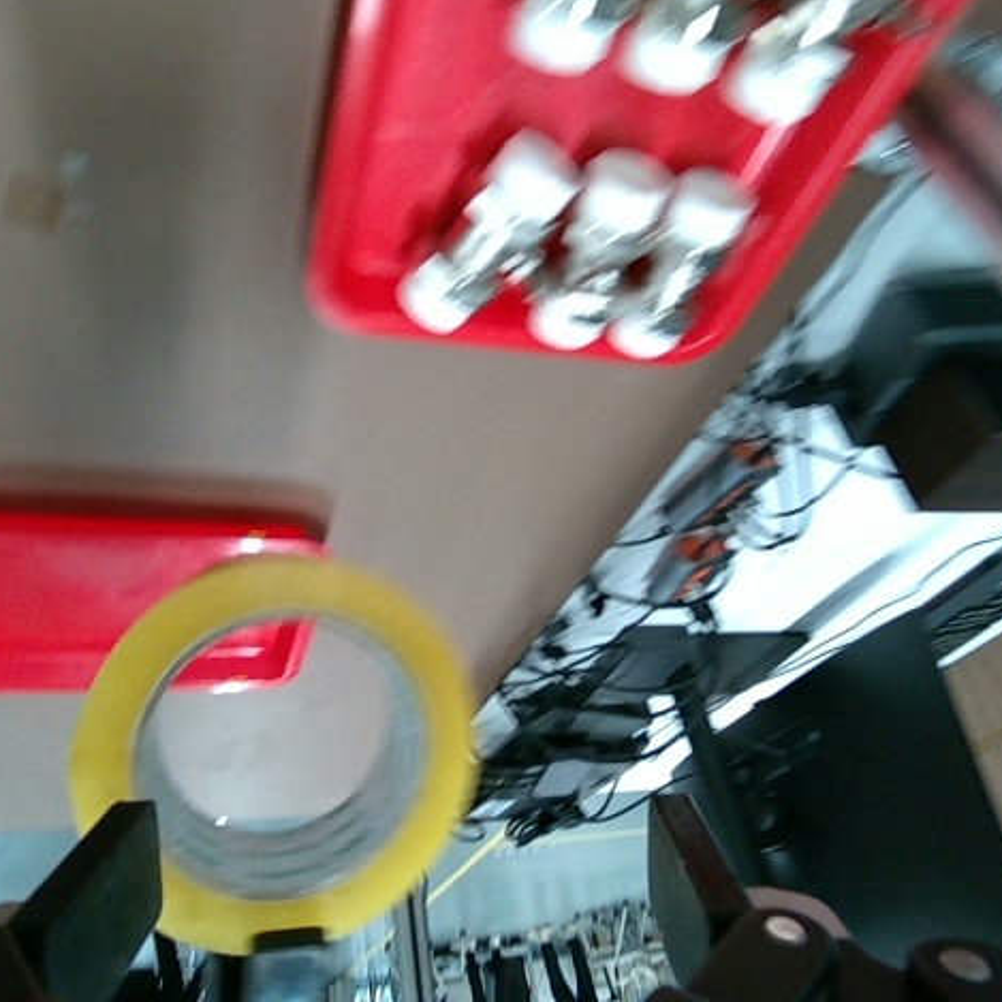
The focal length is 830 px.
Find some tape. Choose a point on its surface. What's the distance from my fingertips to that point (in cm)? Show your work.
Where the fingertips would meet: at (407, 811), depth ≈ 16.4 cm
Tape: at (332, 872), depth ≈ 29.0 cm
Forward = object depth − fingertip depth = 29.0 − 16.4 = 12.6 cm
Right of the fingertips ≈ -3.4 cm
Down from the fingertips ≈ 6.9 cm
Distance = √(forward² + right² + down²) = √(12.6² + (-3.4)² + 6.9²) = 14.8 cm
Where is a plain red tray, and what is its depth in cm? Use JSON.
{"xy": [432, 92], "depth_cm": 39.6}
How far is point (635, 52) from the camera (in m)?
0.365
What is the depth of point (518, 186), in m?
0.406
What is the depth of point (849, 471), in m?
0.725
